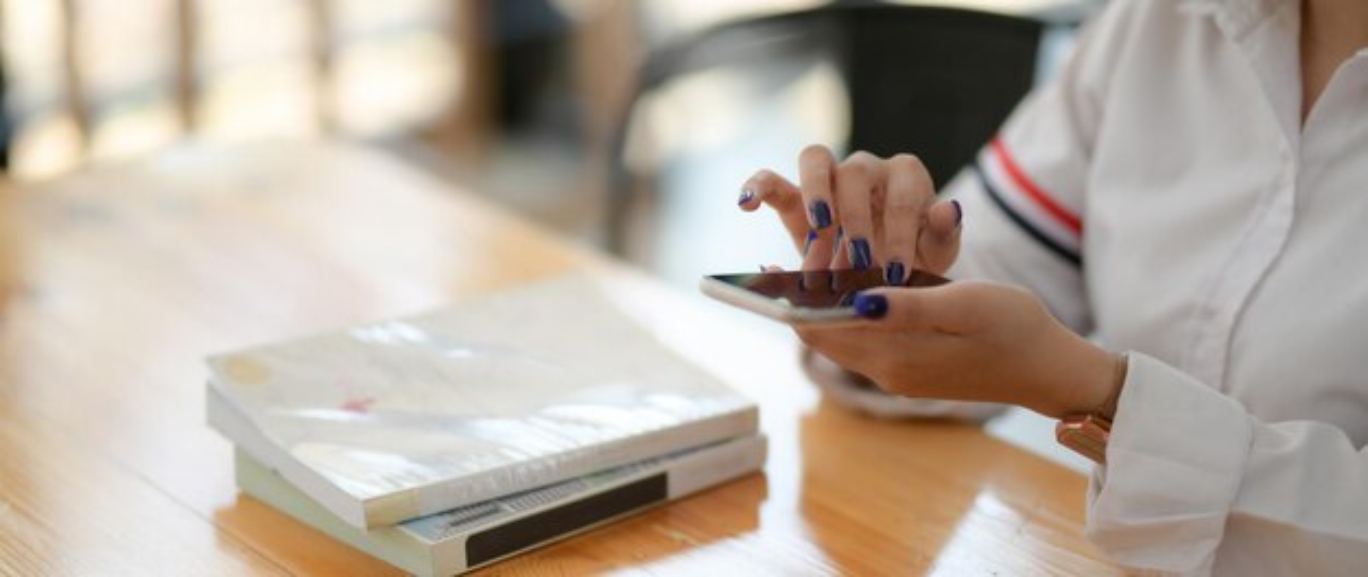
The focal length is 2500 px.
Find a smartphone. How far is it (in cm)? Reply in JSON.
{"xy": [805, 293], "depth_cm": 123.6}
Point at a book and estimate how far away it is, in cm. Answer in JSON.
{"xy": [470, 403], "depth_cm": 138.1}
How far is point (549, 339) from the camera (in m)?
1.473
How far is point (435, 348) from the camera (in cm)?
143.9
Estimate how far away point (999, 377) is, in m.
1.238
